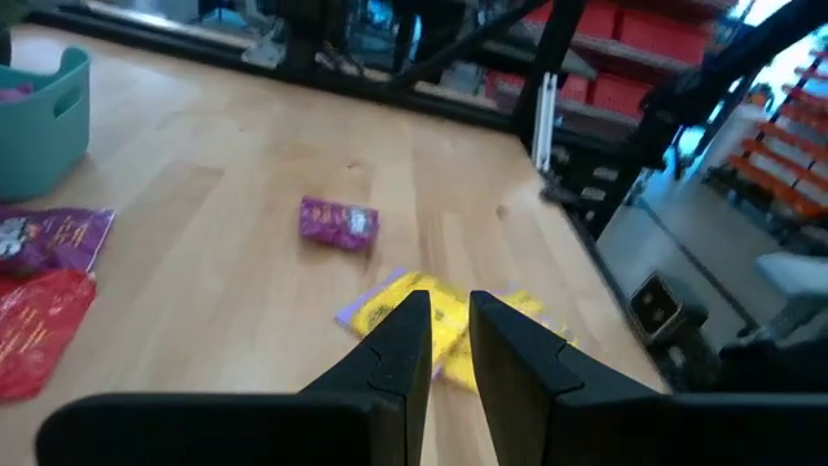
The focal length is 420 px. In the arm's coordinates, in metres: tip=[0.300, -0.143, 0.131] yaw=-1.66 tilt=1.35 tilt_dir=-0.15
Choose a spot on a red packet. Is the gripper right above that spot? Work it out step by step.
Red packet: at (47, 299)
Spot straight below the gripper: below the picture
Gap right in the picture ≈ -0.189 m
Gap up in the picture ≈ 0.092 m
Picture right, in the arm's axes = (cos(yaw), sin(yaw)) = (cos(-1.66), sin(-1.66)) = (-0.089, -0.996)
Picture up, in the arm's axes = (-sin(yaw), cos(yaw)) = (0.996, -0.089)
Move = gap right × picture right + gap up × picture up = -0.189 × (-0.089, -0.996) + 0.092 × (0.996, -0.089) = (0.108, 0.180) m
New position = tip + move = (0.300, -0.143) + (0.108, 0.180) = (0.408, 0.037) m
Length of the move = √(0.108² + 0.180²) = 0.210 m
Lined up (within 0.02 m)? 0.210 ≥ 0.02, so no
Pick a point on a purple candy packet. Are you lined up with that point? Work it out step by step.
Purple candy packet: at (53, 238)
Spot straight below the gripper: below the picture
Gap right in the picture ≈ -0.214 m
Gap up in the picture ≈ 0.134 m
Picture right, in the arm's axes = (cos(yaw), sin(yaw)) = (cos(-1.66), sin(-1.66)) = (-0.089, -0.996)
Picture up, in the arm's axes = (-sin(yaw), cos(yaw)) = (0.996, -0.089)
Move = gap right × picture right + gap up × picture up = -0.214 × (-0.089, -0.996) + 0.134 × (0.996, -0.089) = (0.153, 0.201) m
New position = tip + move = (0.300, -0.143) + (0.153, 0.201) = (0.453, 0.058) m
Length of the move = √(0.153² + 0.201²) = 0.253 m
Lined up (within 0.02 m)? 0.253 ≥ 0.02, so no
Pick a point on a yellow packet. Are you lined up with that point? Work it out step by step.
Yellow packet: at (364, 315)
Spot straight below the gripper: below the picture
Gap right in the picture ≈ -0.014 m
Gap up in the picture ≈ 0.130 m
Picture right, in the arm's axes = (cos(yaw), sin(yaw)) = (cos(-1.66), sin(-1.66)) = (-0.089, -0.996)
Picture up, in the arm's axes = (-sin(yaw), cos(yaw)) = (0.996, -0.089)
Move = gap right × picture right + gap up × picture up = -0.014 × (-0.089, -0.996) + 0.130 × (0.996, -0.089) = (0.131, 0.002) m
New position = tip + move = (0.300, -0.143) + (0.131, 0.002) = (0.431, -0.141) m
Length of the move = √(0.131² + 0.002²) = 0.131 m
Lined up (within 0.02 m)? 0.131 ≥ 0.02, so no
